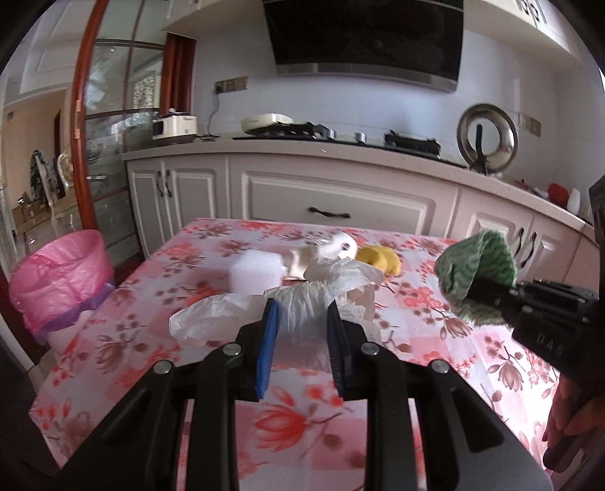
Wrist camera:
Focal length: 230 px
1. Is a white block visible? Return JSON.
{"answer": true}
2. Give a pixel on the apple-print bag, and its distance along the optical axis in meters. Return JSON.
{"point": null, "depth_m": null}
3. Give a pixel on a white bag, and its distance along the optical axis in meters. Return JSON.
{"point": [303, 302], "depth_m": 0.125}
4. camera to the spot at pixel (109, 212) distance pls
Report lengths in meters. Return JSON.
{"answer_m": 1.065}
